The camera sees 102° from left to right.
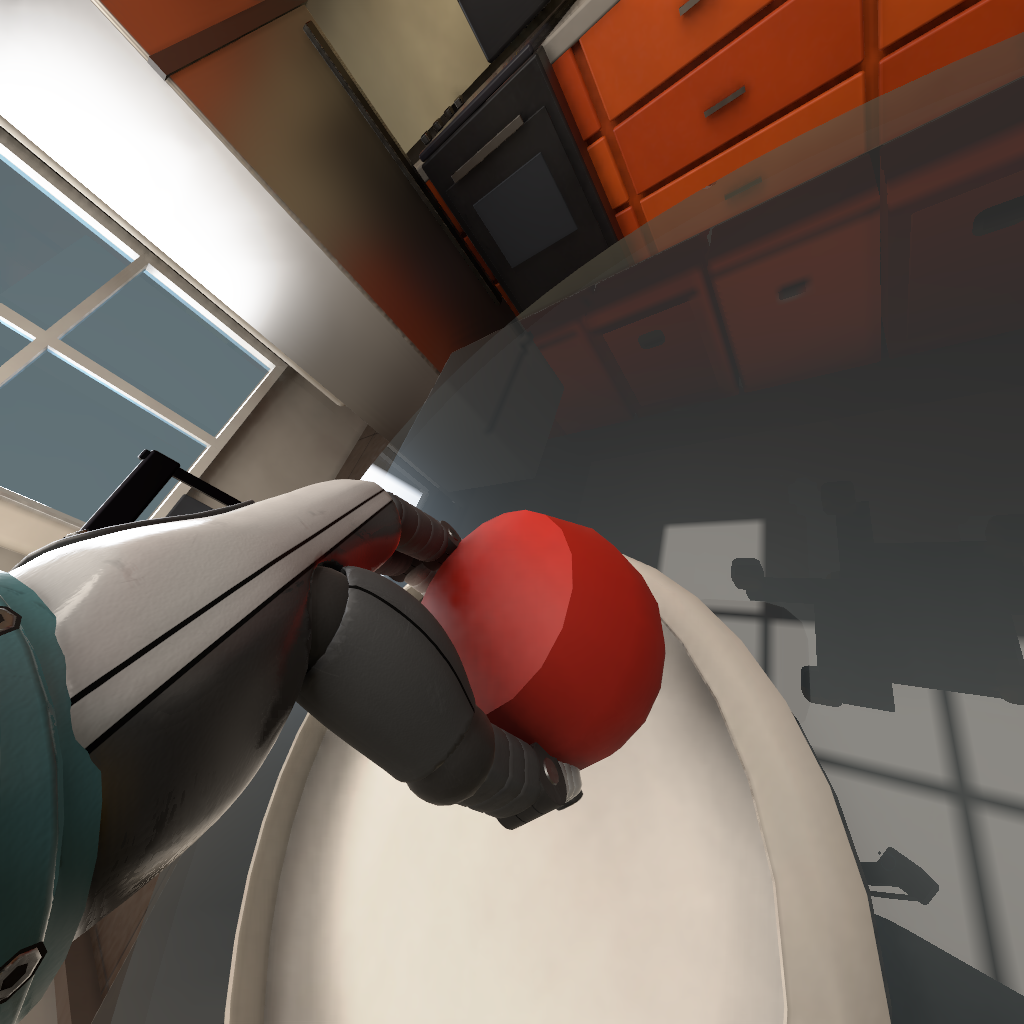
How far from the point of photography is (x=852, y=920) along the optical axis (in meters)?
0.124

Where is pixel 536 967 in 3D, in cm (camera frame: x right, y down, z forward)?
(1.1, 20.3, 18.1)

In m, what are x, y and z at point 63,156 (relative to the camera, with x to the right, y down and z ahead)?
(-1.492, -1.182, 1.355)

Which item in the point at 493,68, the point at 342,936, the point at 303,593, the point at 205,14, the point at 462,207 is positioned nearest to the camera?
the point at 303,593

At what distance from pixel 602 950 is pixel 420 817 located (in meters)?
0.126

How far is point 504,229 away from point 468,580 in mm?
2084

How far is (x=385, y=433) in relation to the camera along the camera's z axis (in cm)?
224.0

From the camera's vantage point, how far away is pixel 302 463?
2770 mm

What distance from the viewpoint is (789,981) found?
0.112m

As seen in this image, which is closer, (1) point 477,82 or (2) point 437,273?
(2) point 437,273

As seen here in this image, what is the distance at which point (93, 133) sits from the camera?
4.119 ft

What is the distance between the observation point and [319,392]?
2.900 m

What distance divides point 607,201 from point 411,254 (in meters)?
0.828

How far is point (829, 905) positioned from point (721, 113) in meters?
2.011

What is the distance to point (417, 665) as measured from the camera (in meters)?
0.082

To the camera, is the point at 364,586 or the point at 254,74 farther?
the point at 254,74

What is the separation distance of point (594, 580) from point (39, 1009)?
2758mm

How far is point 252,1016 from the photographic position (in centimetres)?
22.2

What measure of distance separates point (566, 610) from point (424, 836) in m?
0.223

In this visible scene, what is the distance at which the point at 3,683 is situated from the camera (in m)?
0.037

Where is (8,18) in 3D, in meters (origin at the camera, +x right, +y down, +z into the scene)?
(-1.305, -1.279, 1.056)

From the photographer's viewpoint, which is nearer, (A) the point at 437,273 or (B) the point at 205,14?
(B) the point at 205,14

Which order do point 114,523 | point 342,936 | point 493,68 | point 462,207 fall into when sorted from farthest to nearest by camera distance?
point 493,68 > point 462,207 > point 114,523 > point 342,936
